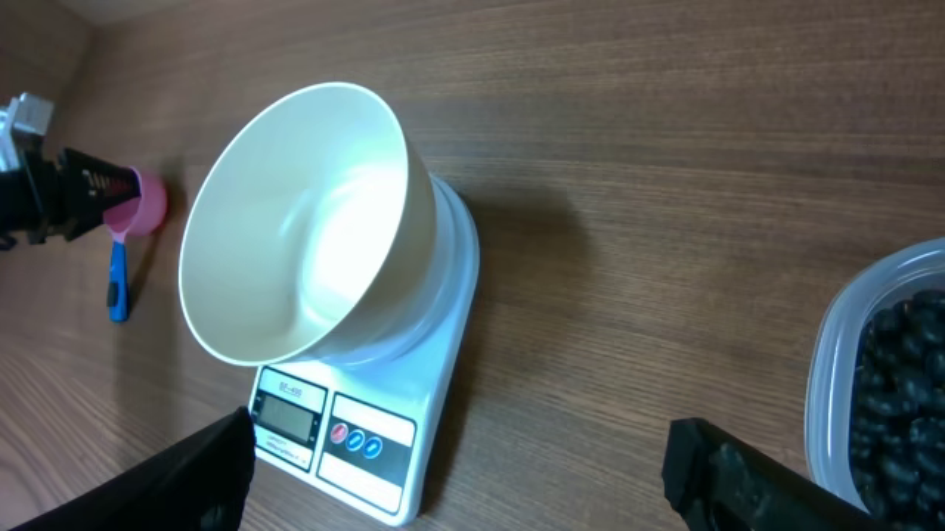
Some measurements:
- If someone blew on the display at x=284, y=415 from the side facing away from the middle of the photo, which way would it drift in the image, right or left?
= right
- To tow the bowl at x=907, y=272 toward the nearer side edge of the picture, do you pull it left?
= no
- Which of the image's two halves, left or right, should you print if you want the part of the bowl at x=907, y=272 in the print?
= right
